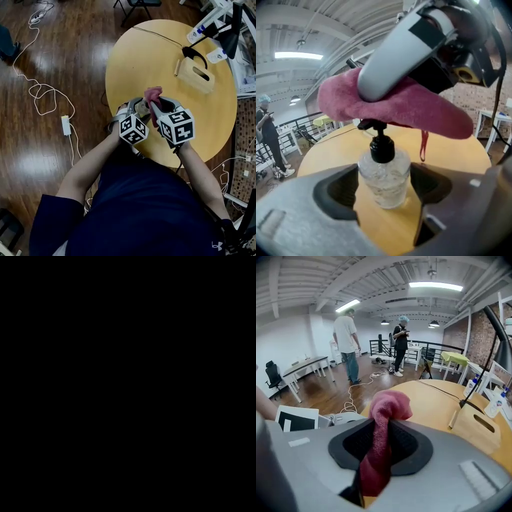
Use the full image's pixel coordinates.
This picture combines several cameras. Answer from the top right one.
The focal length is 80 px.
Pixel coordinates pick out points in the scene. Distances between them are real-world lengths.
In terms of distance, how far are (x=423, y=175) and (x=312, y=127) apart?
4019 mm

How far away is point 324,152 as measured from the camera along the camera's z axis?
0.938ft

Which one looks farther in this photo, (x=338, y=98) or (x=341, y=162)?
(x=341, y=162)

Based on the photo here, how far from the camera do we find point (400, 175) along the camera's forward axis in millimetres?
78

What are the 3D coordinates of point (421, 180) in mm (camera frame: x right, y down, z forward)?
(40, 56, 67)

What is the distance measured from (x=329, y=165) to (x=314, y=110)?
4.936 metres

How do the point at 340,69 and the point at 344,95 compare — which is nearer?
the point at 344,95

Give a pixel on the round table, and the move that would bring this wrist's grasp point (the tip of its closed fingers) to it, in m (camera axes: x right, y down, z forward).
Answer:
(334, 145), offset (-0.259, 0.040, 0.227)

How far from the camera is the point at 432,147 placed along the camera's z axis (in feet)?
0.829

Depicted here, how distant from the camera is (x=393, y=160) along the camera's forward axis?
84 mm

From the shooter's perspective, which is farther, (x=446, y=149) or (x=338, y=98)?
(x=446, y=149)

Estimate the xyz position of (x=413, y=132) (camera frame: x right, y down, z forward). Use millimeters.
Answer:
(161, 24, 399)

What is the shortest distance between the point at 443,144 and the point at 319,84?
4628 mm

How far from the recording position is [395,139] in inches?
13.50

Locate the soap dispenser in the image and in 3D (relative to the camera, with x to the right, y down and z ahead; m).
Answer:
(383, 173), at (0.000, 0.051, 0.078)

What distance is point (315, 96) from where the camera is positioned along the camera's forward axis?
2.948 metres

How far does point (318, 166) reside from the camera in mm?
201

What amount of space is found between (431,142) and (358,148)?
0.304 meters

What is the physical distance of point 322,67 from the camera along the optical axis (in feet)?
6.272
